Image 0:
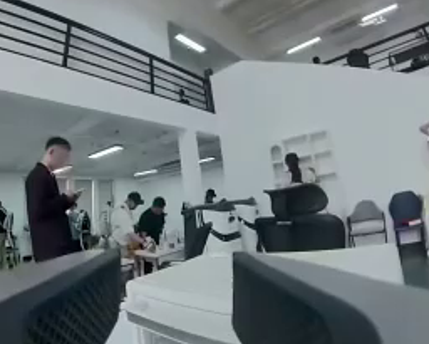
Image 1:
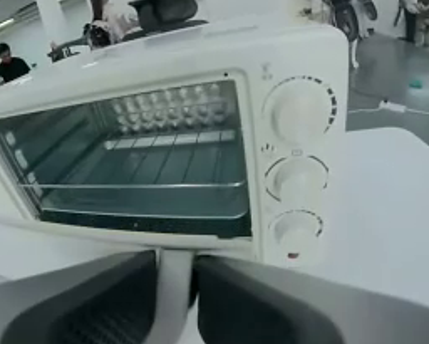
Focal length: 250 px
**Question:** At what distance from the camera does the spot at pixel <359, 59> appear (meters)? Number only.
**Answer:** 3.69

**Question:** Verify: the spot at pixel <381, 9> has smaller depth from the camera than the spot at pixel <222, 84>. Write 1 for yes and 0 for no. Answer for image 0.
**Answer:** 0

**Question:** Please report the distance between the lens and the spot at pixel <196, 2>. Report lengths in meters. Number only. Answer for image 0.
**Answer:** 5.41

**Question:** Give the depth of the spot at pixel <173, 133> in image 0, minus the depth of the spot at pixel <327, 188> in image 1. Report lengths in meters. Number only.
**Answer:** 4.88

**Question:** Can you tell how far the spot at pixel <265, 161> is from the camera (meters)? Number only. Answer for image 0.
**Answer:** 4.37

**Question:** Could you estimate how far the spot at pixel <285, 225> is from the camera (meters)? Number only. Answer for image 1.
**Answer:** 0.26

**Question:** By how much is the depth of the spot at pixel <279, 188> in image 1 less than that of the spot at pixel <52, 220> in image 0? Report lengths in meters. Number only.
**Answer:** 1.57

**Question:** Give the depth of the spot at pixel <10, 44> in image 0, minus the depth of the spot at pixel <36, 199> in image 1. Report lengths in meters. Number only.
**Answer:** 1.90

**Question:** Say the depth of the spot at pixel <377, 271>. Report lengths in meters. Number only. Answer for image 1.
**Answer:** 0.30

